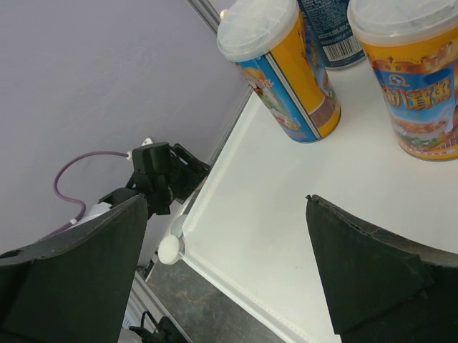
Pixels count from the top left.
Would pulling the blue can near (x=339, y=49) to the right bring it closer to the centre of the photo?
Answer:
No.
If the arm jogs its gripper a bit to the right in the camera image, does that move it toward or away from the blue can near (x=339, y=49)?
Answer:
Toward.
